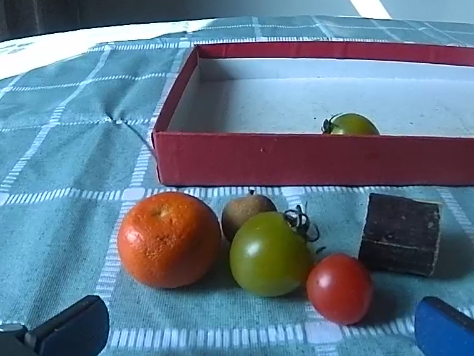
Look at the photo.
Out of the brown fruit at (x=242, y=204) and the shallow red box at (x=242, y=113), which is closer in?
the brown fruit
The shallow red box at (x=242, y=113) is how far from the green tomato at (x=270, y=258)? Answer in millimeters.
192 millimeters
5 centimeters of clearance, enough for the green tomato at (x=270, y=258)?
yes
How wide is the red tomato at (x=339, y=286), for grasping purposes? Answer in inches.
1.0 inches
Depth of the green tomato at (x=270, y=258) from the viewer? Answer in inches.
6.9 inches
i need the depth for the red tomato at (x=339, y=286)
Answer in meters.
0.168 meters
